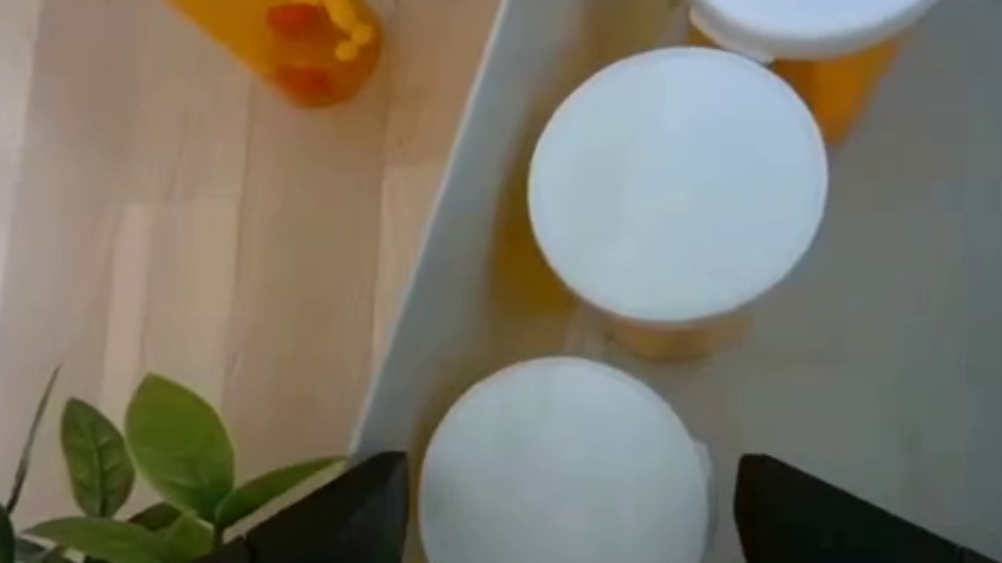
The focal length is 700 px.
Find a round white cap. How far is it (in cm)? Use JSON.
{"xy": [773, 13], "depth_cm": 10.4}
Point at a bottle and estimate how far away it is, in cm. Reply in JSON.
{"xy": [295, 22], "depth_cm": 17.1}
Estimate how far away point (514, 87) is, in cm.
10.9
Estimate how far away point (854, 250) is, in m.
0.151
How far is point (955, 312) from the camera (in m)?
0.144
